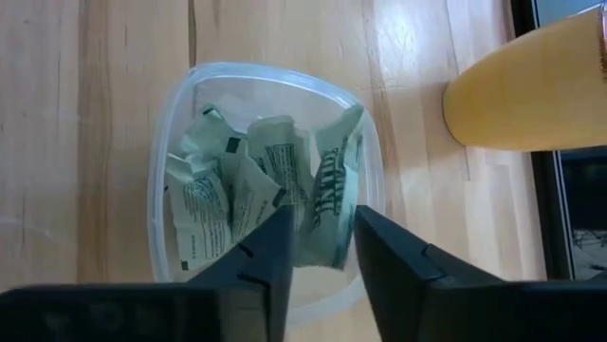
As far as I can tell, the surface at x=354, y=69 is 8 inches from the camera.
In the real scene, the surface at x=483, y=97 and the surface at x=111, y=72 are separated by 9 inches, point to point.
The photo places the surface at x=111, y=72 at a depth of 5 inches.
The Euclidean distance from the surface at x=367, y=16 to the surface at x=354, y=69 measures 2 inches.
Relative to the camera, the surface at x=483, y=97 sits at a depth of 9 inches.
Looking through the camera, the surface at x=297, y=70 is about 7 inches away.
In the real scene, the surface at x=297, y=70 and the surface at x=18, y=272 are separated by 6 inches, point to point.
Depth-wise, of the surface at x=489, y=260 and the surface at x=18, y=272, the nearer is the surface at x=18, y=272.
